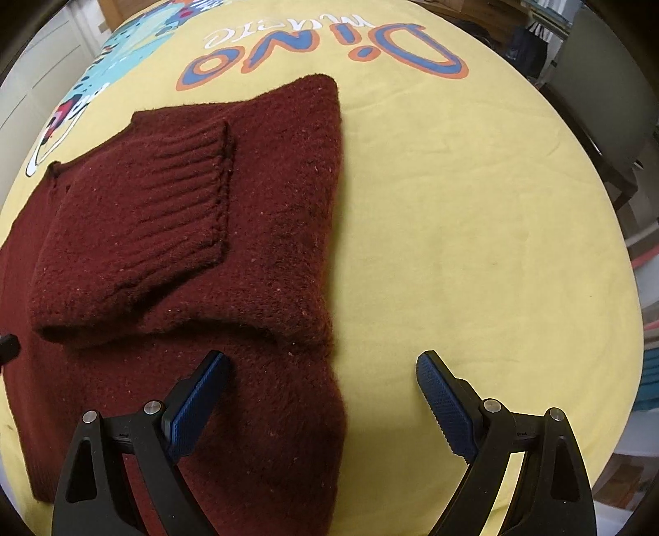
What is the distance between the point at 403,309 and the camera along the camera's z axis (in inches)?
4.85

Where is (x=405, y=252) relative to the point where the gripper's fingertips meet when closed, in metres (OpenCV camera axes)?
(0.042, -0.052, 0.001)

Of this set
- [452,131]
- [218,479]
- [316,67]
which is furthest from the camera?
[316,67]

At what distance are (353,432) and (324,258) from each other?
3.42 inches

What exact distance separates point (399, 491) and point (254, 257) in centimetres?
14.3

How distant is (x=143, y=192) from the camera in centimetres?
12.5

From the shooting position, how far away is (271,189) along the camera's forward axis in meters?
0.120

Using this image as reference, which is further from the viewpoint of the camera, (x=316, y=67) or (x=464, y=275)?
(x=316, y=67)

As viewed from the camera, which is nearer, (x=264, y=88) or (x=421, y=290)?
(x=421, y=290)

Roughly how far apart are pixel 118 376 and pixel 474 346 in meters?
0.209

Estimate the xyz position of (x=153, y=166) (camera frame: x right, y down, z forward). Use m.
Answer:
(-0.115, -0.077, 0.128)

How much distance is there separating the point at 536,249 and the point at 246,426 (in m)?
0.206

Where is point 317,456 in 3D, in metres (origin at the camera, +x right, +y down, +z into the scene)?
(-0.004, 0.083, 0.101)

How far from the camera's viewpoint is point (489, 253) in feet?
0.424

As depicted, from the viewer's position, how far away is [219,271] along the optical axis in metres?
0.114

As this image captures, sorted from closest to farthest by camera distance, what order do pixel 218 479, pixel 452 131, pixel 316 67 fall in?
pixel 218 479 < pixel 452 131 < pixel 316 67

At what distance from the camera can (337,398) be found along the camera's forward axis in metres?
0.111

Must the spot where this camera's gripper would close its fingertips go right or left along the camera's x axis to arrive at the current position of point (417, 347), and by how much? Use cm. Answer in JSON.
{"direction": "right", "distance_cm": 4.5}

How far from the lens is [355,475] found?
101 millimetres

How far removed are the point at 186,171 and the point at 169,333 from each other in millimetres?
94

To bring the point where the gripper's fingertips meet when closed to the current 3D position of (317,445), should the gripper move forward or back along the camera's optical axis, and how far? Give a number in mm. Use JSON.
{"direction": "back", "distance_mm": 27}

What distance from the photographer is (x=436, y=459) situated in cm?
10.1

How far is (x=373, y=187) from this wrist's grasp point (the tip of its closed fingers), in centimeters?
9.7

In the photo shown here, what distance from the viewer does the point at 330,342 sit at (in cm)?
11.6

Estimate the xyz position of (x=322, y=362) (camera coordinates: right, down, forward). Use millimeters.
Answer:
(-1, 38, 114)

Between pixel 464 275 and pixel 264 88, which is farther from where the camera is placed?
pixel 264 88
